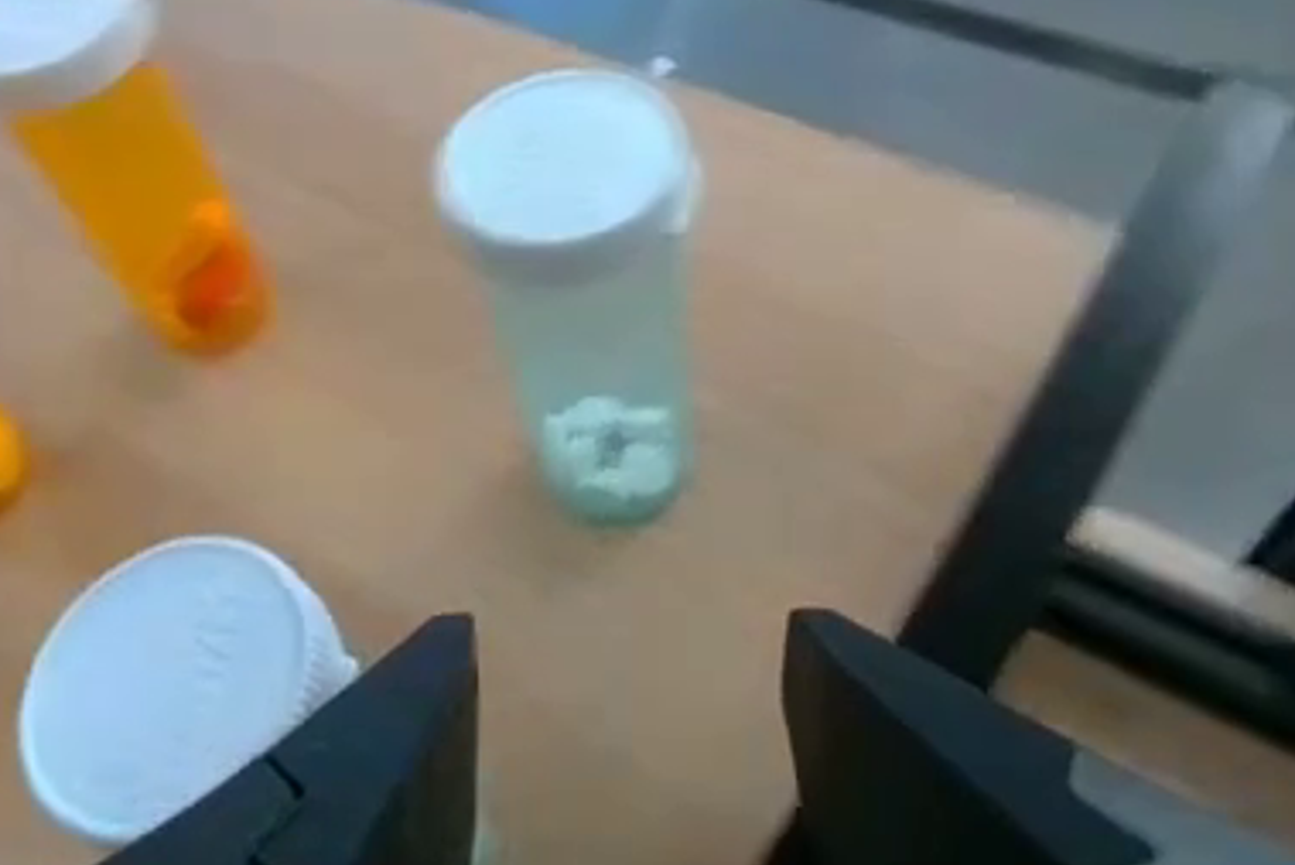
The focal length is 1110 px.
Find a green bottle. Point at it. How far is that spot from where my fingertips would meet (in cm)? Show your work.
Where the fingertips would meet: at (652, 653), depth ≈ 10.9 cm
Green bottle: at (189, 688), depth ≈ 8.9 cm
Ahead = object depth - fingertip depth = 8.9 - 10.9 = -2.0 cm
Right of the fingertips ≈ -3.9 cm
Down from the fingertips ≈ 0.0 cm
Distance = √(ahead² + right² + down²) = √((-2.0)² + (-3.9)² + 0.0²) = 4.4 cm
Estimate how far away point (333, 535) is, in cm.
17.2
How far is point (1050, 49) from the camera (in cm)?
160.1
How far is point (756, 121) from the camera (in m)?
0.205
